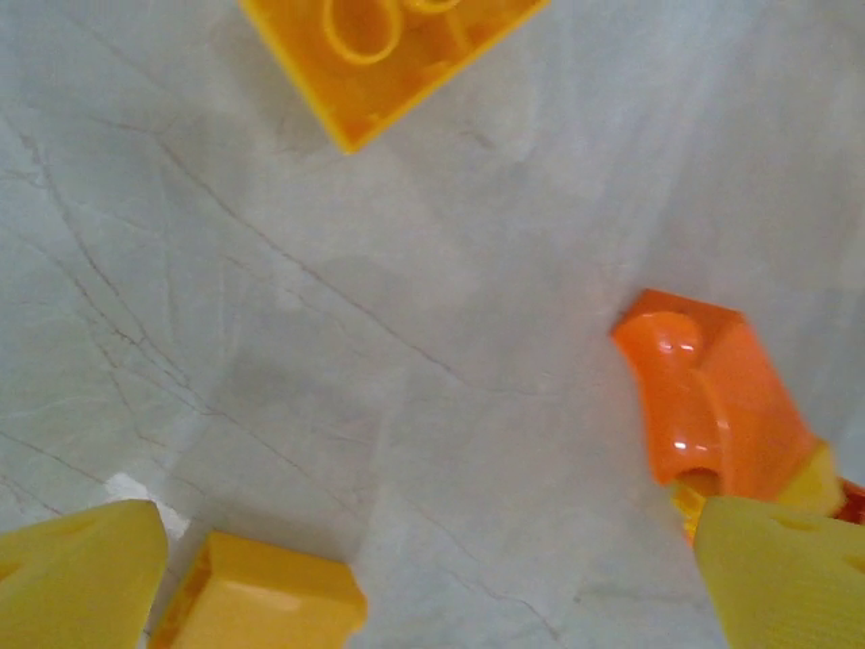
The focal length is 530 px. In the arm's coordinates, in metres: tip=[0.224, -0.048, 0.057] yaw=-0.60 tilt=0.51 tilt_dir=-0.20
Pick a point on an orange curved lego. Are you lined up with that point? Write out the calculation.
Orange curved lego: pixel (719, 411)
Going straight down, the gripper lands at: (349, 431)
Offset right in the image ≈ 0.089 m
Offset up in the image ≈ 0.001 m
Image right, in the arm's axes = (cos(yaw), sin(yaw)) = (cos(-0.60), sin(-0.60)) = (0.825, -0.565)
Image up, in the arm's axes = (-sin(yaw), cos(yaw)) = (0.565, 0.825)
Move = offset right × image right + offset up × image up = 0.089 × (0.825, -0.565) + 0.001 × (0.565, 0.825) = (0.074, -0.049) m
Goal = tip + move = (0.224, -0.048) + (0.074, -0.049) = (0.298, -0.097) m
Distance to move = √(0.074² + (-0.049)²) = 0.089 m
Lined up (within 0.02 m)? 0.089 ≥ 0.02, so no
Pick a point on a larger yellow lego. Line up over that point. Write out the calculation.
Larger yellow lego: pixel (365, 60)
Going straight down, the gripper lands at: (349, 431)
Offset right in the image ≈ -0.001 m
Offset up in the image ≈ 0.078 m
Image right, in the arm's axes = (cos(yaw), sin(yaw)) = (cos(-0.60), sin(-0.60)) = (0.825, -0.565)
Image up, in the arm's axes = (-sin(yaw), cos(yaw)) = (0.565, 0.825)
Move = offset right × image right + offset up × image up = -0.001 × (0.825, -0.565) + 0.078 × (0.565, 0.825) = (0.043, 0.065) m
Goal = tip + move = (0.224, -0.048) + (0.043, 0.065) = (0.267, 0.017) m
Distance to move = √(0.043² + 0.065²) = 0.078 m
Lined up to begin with (within 0.02 m)? 0.078 ≥ 0.02, so no
